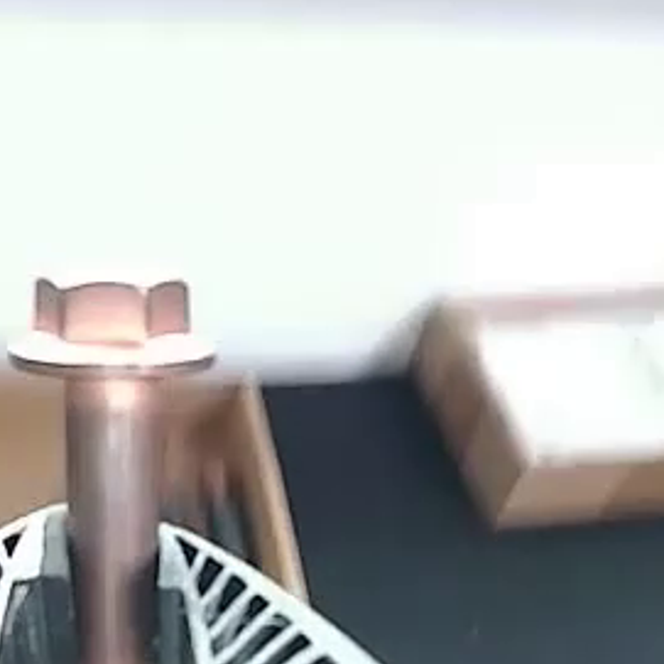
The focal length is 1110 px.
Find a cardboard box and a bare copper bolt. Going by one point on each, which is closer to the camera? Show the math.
Cardboard box: at (520, 491), depth ~ 57.5 cm
Bare copper bolt: at (116, 461), depth ~ 12.4 cm
Depths: 12.4 < 57.5
Answer: bare copper bolt
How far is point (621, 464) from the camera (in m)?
0.58
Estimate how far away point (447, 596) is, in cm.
54.7
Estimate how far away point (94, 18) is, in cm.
43.2
